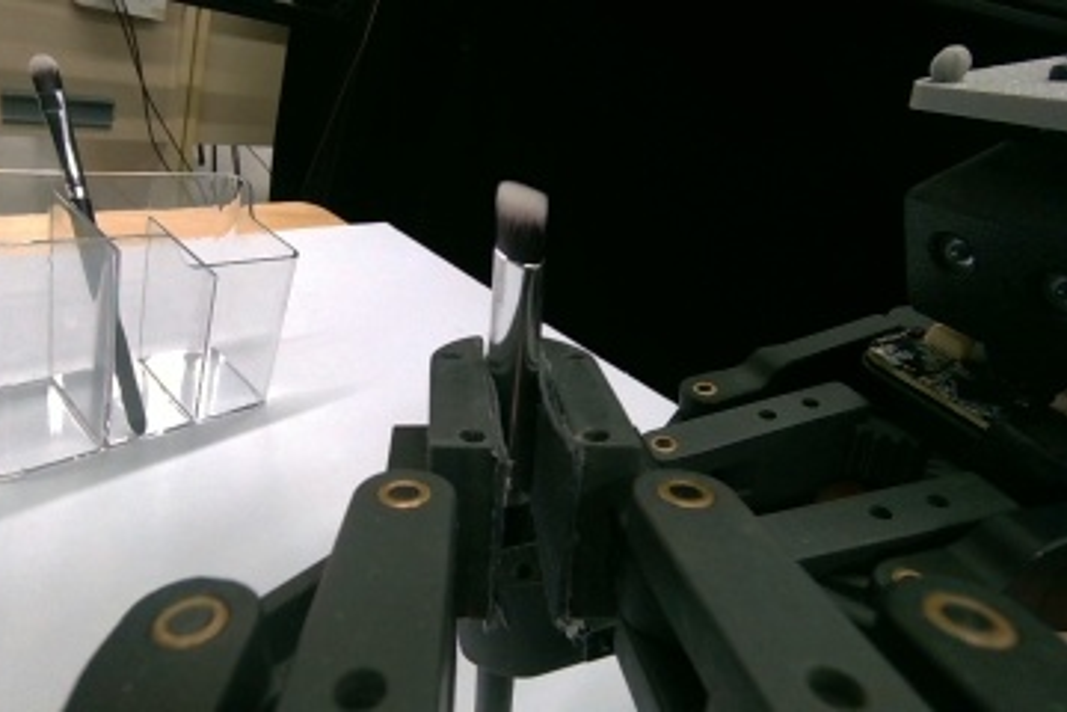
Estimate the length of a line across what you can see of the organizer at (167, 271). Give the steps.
Real span ~ 11.4 cm
Edges: (103, 174), (132, 440)
Span in pixels = sqrt((132 - 103)**2 + (440 - 174)**2) = 268 px
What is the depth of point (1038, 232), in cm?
11.0
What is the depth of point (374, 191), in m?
1.453
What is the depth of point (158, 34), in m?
1.328
